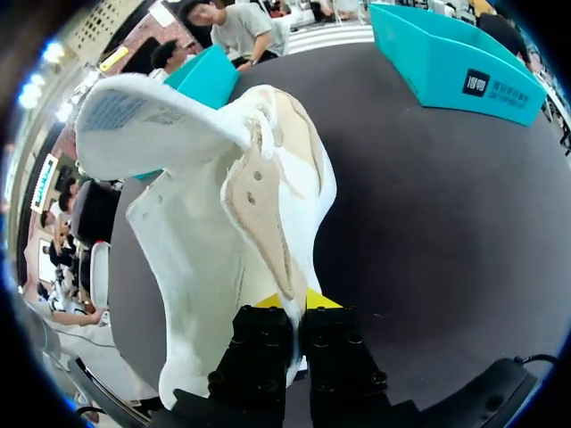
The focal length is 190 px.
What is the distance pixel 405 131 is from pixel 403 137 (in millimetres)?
14

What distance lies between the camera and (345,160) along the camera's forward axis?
23.8 centimetres

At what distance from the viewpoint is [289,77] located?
0.34 m

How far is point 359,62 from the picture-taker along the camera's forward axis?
29.7cm

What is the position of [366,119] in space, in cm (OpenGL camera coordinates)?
(10.6, 15.6, -24.8)

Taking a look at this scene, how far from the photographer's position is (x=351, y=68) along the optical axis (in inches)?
11.67

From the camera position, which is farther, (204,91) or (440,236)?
(204,91)

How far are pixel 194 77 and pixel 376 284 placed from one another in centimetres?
48.2

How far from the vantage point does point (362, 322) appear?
0.18 metres

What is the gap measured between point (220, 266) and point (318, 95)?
0.32 m

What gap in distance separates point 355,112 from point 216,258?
11.22 inches

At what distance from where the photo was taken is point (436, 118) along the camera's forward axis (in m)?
0.21

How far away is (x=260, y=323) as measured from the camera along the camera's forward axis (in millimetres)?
78

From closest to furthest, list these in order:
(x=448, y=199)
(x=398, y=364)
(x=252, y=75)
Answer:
(x=398, y=364) < (x=448, y=199) < (x=252, y=75)

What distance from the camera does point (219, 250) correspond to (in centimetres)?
16.8

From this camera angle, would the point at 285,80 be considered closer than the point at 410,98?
No

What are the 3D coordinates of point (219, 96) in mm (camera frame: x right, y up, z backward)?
(-189, 297, -355)

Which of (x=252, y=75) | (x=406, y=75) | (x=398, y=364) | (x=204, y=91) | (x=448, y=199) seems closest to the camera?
(x=398, y=364)

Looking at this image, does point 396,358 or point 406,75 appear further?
point 406,75

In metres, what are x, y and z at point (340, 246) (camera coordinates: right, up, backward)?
(0.049, -0.031, -0.211)

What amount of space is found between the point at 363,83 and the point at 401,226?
280 millimetres

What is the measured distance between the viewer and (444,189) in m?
0.18
